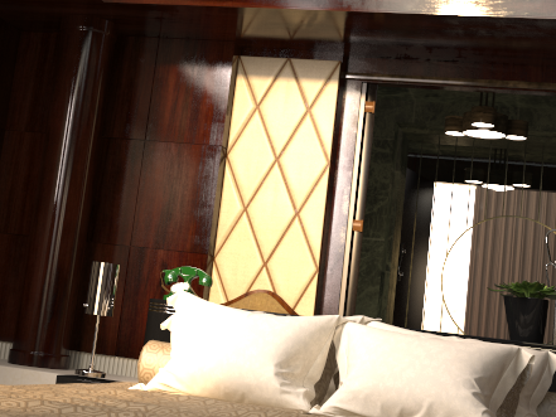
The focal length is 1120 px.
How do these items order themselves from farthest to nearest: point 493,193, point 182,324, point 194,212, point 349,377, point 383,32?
1. point 493,193
2. point 194,212
3. point 383,32
4. point 182,324
5. point 349,377

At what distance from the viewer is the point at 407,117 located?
305 inches

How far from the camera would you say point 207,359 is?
10.2 ft

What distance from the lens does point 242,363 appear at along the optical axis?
3.09 m

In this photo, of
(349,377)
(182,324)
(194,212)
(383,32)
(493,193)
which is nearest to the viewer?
(349,377)

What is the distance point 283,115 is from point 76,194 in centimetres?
123

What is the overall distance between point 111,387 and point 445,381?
951 millimetres

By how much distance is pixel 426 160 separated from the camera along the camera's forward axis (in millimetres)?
8009

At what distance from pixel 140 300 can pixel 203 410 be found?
357cm

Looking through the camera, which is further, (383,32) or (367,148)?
(367,148)

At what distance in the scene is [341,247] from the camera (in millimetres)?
6241

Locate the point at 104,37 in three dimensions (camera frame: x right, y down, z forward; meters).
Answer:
(-0.97, -0.96, 6.16)

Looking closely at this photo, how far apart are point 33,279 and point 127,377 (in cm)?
74

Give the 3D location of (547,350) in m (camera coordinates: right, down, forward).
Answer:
(0.82, 0.43, 3.48)

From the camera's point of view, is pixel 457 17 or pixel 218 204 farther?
pixel 218 204

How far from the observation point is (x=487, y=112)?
6628 millimetres

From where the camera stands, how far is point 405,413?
2968mm

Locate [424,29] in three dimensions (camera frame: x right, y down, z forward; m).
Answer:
(0.74, -0.91, 5.67)

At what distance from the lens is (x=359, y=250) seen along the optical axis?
6.26 m

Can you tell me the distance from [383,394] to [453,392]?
7.0 inches

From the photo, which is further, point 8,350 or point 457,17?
point 8,350

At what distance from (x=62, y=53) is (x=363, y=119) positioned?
68.3 inches

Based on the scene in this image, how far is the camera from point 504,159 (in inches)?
310
